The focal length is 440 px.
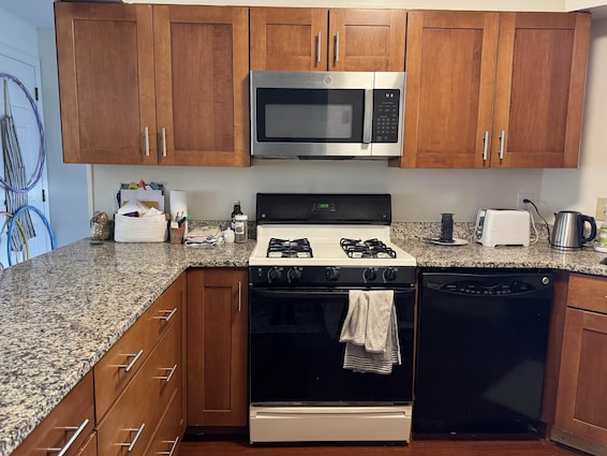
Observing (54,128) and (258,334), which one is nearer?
(258,334)

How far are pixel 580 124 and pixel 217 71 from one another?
1.89 meters

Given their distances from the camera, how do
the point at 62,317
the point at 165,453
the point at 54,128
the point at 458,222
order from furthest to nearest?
the point at 54,128 → the point at 458,222 → the point at 165,453 → the point at 62,317

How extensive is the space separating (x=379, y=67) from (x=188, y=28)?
965mm

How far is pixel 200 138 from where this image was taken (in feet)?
7.36

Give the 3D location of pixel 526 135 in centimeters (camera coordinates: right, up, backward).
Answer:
(116, 48, -230)

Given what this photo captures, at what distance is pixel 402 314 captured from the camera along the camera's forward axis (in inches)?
79.9

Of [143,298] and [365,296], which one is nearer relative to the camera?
[143,298]

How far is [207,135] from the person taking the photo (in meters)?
2.24

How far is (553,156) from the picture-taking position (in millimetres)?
2318

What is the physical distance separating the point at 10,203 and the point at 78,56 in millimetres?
2125

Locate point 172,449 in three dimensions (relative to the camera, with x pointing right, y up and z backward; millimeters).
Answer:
(-538, -905, -1787)

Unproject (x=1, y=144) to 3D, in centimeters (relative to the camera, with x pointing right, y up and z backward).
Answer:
(-244, 68, -355)

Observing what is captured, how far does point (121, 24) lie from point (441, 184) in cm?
192

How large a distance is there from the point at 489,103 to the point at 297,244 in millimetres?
1221

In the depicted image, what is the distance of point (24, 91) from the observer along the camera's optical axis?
3.83m

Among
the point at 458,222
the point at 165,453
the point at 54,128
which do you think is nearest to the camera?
the point at 165,453

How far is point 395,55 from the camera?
2.21 metres

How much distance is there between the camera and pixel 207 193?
256 centimetres

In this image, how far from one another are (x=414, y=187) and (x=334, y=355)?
44.7 inches

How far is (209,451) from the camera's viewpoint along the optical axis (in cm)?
208

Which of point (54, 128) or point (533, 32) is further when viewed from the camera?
point (54, 128)

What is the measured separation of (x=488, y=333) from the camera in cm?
208
